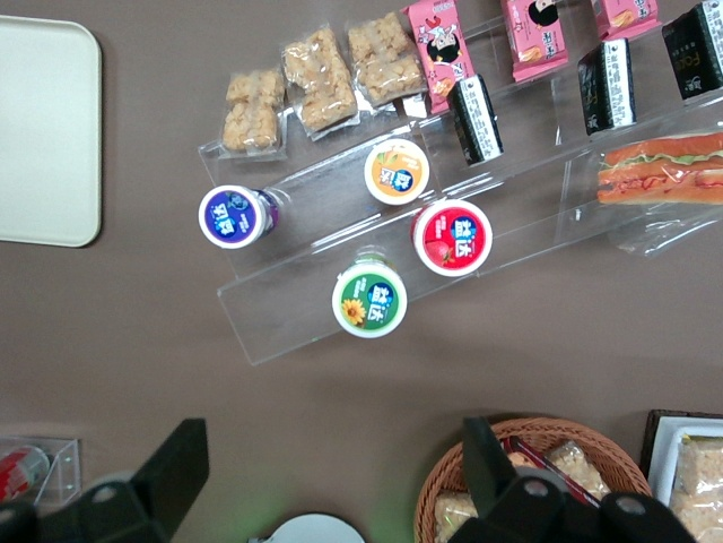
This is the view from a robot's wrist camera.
> How much space is there between your fingertips and the red-capped bottle at (x=452, y=238)? (Unit: cm) Tell me briefly.
About 18.6 centimetres.
> Which way and how far, horizontally and vertically, to line the fingers up with the green gum at (x=369, y=301)? (Unit: cm) Tell me briefly.
You'd go 1.1 centimetres to the right and 1.1 centimetres up.
> Along the tool's pointing axis, how far past the tip is the green gum at (x=369, y=301)? (Unit: cm) Tell me briefly.
Close to 16.5 centimetres.
